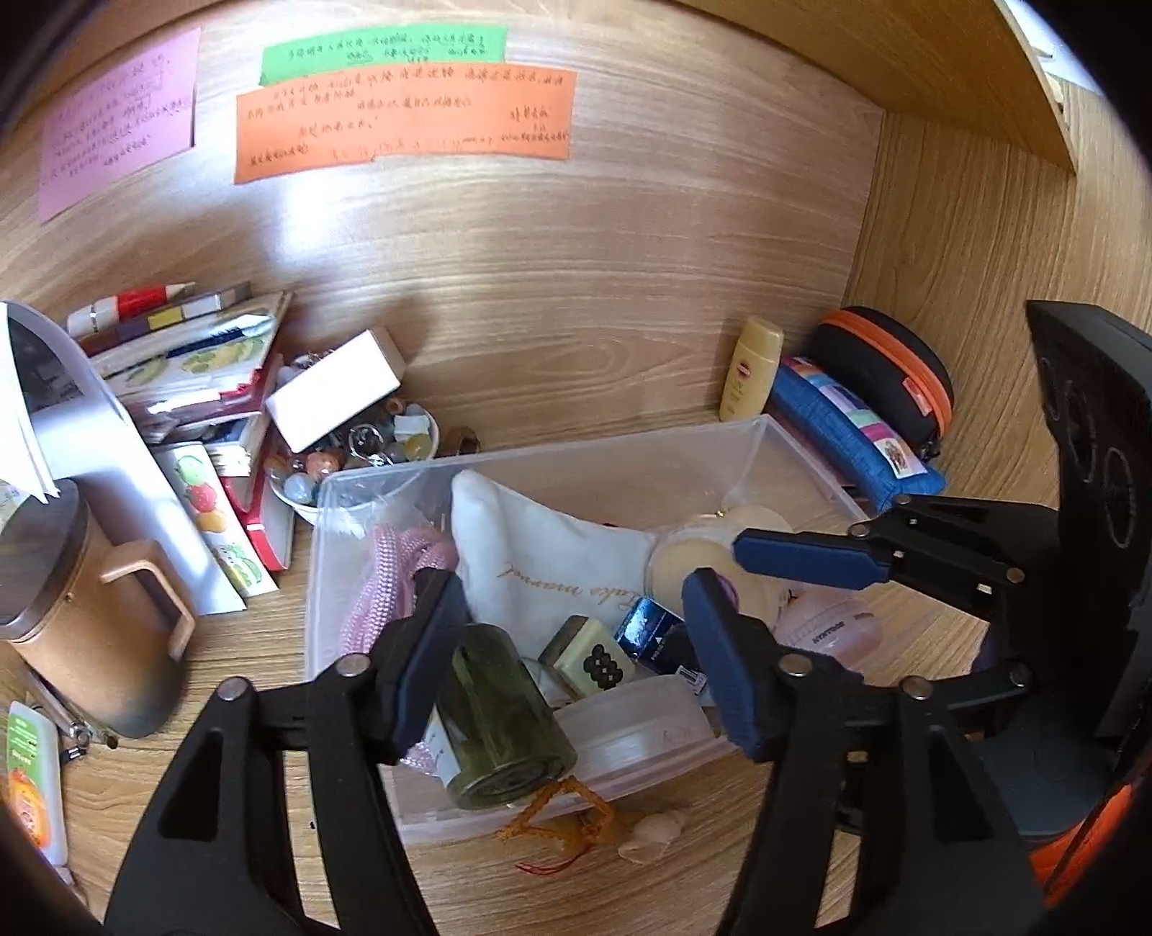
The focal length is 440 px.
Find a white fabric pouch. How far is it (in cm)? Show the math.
Position in the image: (533, 567)
Opposite edges: (457, 549), (629, 609)
Size in pixels = sqrt((629 - 457)^2 + (609 - 549)^2) = 182 px
Physical size ≈ 7.7 cm
Distance = focal length * physical size / size in pixels = 440 * 7.7 / 182 = 18.6 cm
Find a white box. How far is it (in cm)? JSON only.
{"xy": [361, 371], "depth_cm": 20.1}
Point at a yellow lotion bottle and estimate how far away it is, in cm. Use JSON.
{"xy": [754, 365], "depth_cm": 34.4}
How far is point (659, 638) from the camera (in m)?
0.176
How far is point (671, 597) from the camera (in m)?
0.198
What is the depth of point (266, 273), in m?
0.204
